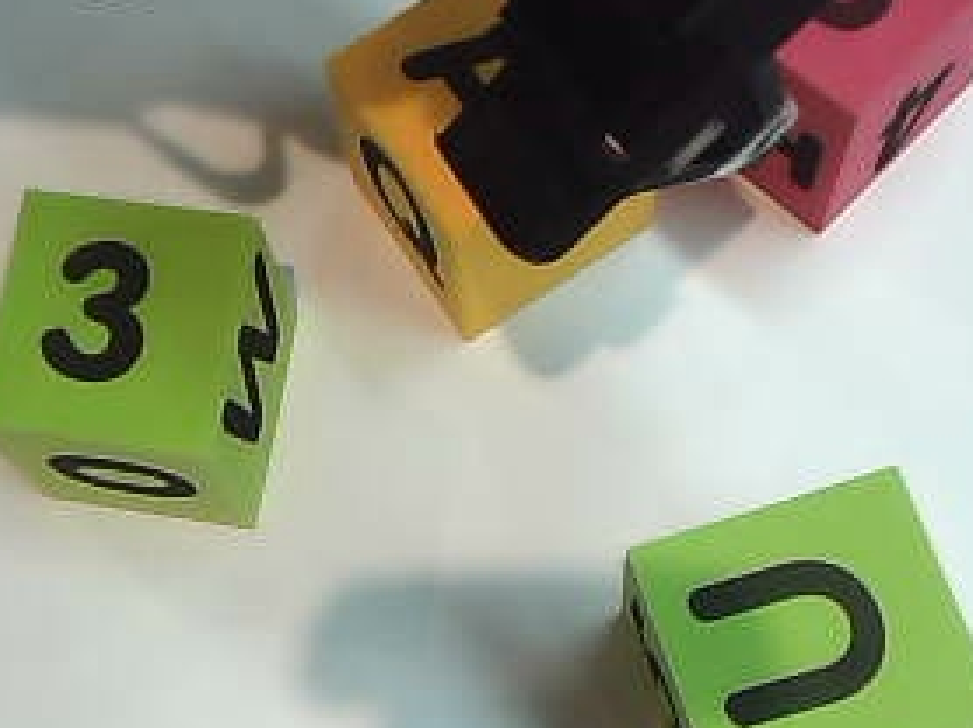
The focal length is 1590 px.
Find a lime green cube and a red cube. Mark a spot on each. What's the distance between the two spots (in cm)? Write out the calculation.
Lime green cube: pixel (813, 656), depth ≈ 28.2 cm
Red cube: pixel (876, 68), depth ≈ 31.0 cm
Difference across the image ≈ 11.4 cm
Depth difference = 31.0 - 28.2 = 2.8 cm
Straight-line distance = sqrt(difference across the image^2 + depth difference^2) = sqrt(11.4^2 + 2.8^2) = 11.7 cm
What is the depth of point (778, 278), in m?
0.35
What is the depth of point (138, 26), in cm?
39.2
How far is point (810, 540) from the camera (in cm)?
28.8
